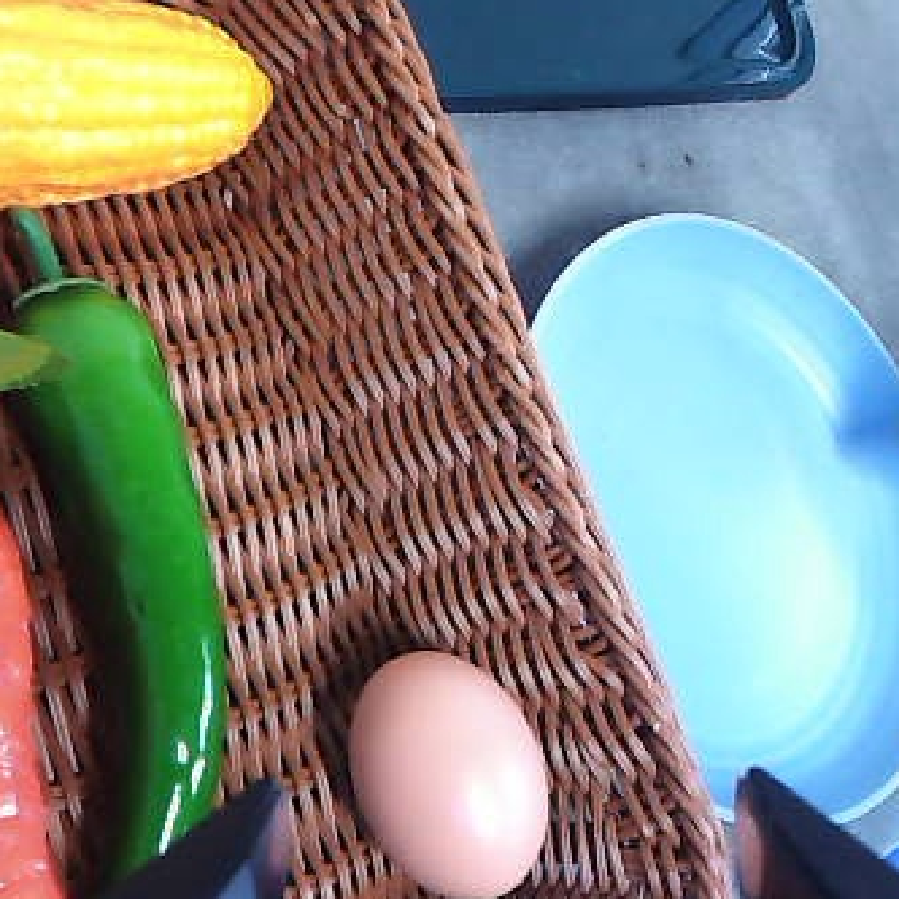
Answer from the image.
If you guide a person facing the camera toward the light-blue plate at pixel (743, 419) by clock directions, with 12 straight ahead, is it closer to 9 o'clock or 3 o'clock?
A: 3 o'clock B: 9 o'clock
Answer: B
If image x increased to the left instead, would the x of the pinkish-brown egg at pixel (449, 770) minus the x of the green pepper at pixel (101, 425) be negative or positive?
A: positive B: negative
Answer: B
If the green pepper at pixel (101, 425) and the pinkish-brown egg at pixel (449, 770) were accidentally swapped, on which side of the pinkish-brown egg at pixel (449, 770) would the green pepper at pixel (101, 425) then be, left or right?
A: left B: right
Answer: B
